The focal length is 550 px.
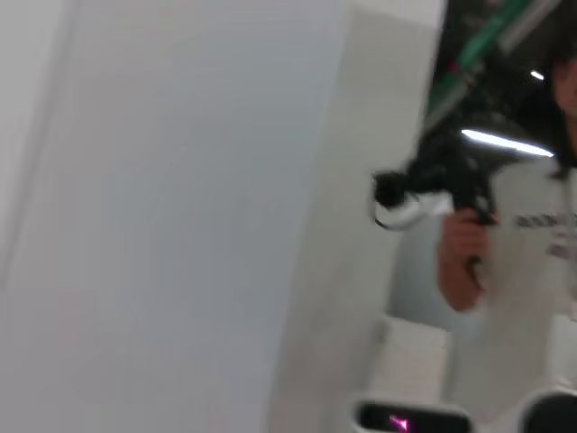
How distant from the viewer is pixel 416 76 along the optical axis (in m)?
1.839

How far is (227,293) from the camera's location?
0.762 meters

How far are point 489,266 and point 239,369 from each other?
570mm

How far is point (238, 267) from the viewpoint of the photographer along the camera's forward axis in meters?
0.767

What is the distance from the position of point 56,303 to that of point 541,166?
853 millimetres

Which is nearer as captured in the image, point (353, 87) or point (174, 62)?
point (174, 62)

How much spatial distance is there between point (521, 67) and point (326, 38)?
0.586 meters

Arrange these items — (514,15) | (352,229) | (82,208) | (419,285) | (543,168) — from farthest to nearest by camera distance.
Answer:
(514,15) > (419,285) > (352,229) > (543,168) > (82,208)

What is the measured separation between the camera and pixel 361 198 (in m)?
1.748

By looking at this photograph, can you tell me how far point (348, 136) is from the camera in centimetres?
176.5

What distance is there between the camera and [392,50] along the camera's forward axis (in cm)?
184.2

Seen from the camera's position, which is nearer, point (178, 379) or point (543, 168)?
point (178, 379)

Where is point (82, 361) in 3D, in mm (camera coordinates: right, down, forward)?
(-265, 188, 733)

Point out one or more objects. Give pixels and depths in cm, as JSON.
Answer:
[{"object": "person", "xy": [523, 244], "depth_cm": 101.9}]

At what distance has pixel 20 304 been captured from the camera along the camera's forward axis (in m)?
0.729

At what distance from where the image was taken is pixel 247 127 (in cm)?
78.3

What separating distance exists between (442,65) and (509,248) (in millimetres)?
4314

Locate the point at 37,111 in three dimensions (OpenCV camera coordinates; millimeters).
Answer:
(-319, -141, 722)
